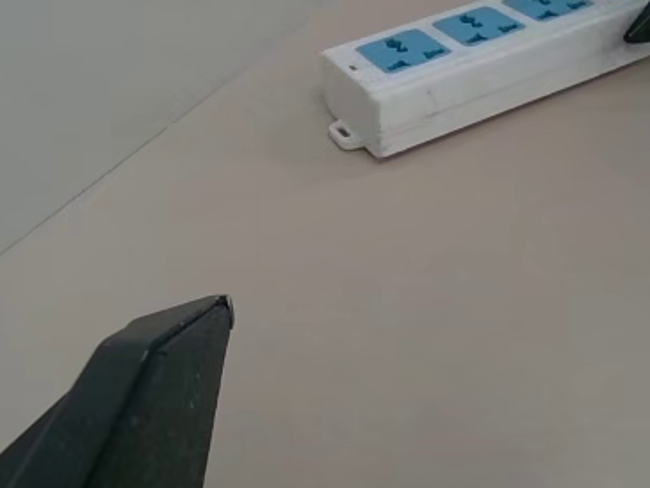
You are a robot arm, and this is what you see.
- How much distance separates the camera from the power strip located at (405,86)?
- 11.5 in
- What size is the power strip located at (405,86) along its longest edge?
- 5.9 in
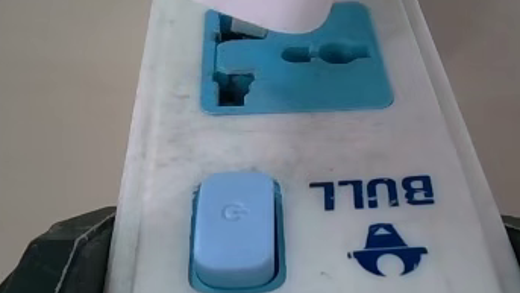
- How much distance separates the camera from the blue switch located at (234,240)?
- 3.1 in
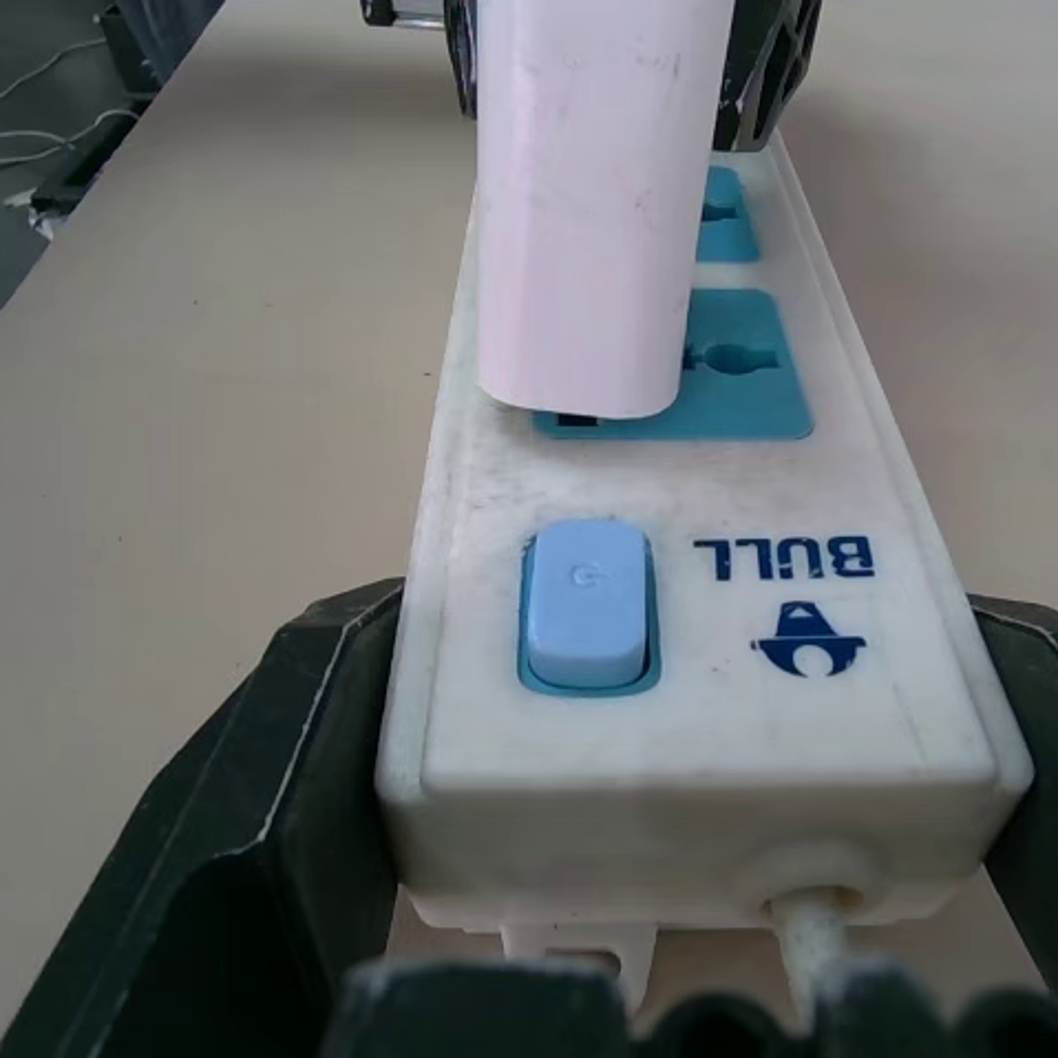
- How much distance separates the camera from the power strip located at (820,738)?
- 2.9 in
